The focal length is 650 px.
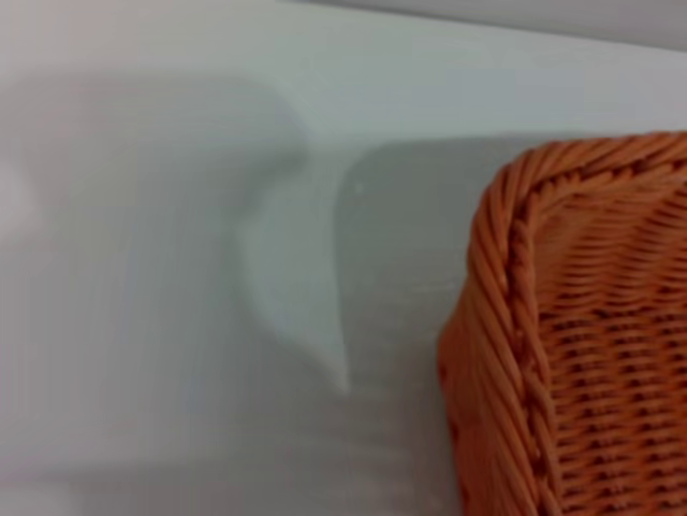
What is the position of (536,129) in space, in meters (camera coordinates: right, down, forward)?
(0.090, -0.059, 0.297)

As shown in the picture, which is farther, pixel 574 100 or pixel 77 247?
pixel 574 100

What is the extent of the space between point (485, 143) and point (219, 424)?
16.3 cm

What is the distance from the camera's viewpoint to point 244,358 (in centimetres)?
22.5

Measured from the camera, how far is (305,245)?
0.246 m

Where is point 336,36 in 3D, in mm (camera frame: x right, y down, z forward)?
(0, -95, 278)

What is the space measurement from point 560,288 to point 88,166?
0.176 metres

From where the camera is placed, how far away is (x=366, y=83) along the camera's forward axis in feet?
0.905

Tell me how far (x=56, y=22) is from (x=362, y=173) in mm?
127

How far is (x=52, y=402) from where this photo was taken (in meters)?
0.204

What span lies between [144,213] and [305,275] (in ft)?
0.201

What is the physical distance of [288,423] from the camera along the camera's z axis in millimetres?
223

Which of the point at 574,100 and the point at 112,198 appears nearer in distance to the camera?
the point at 112,198

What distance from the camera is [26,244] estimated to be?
216mm

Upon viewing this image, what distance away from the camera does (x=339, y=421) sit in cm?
22.8

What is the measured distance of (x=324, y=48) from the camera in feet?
0.899

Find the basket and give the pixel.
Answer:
[515, 356]

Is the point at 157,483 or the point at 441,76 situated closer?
the point at 157,483
